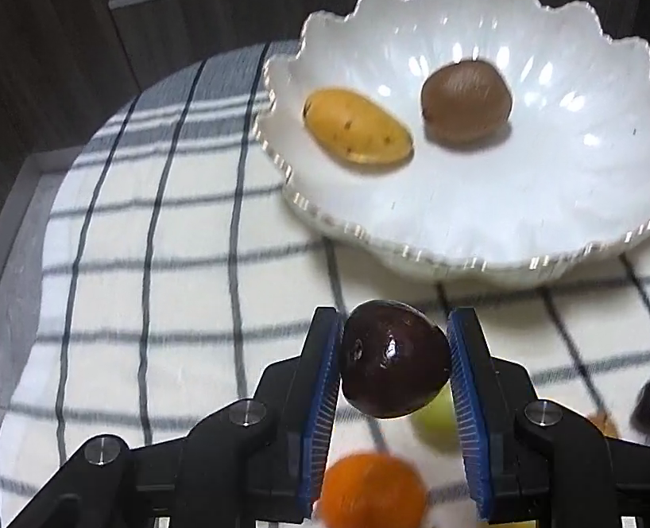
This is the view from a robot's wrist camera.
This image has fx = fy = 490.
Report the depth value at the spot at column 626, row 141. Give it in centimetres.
29.2 cm.
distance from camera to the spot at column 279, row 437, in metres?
0.077 m.
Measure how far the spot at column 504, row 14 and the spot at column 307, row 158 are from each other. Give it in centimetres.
21.4 cm.
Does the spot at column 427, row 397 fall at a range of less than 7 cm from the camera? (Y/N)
N.
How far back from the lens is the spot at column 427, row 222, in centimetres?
30.0 cm.
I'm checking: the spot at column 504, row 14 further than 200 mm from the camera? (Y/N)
Y.
